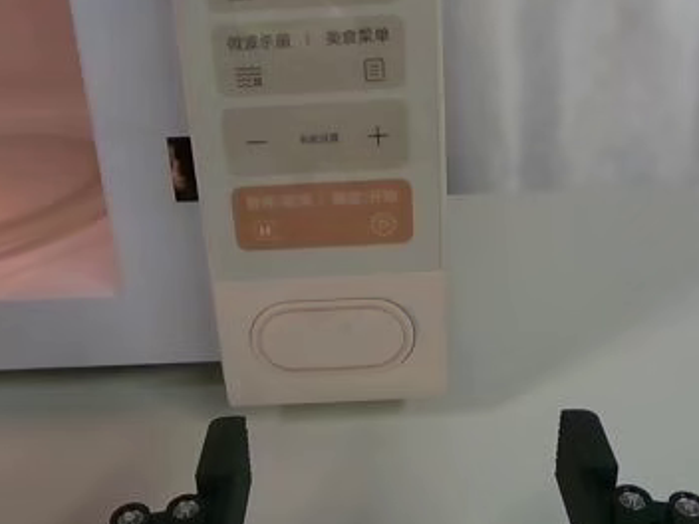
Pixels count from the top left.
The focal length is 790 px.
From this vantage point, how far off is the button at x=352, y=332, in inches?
10.7 in or so.

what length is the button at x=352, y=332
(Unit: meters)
About 0.056 m, I think.

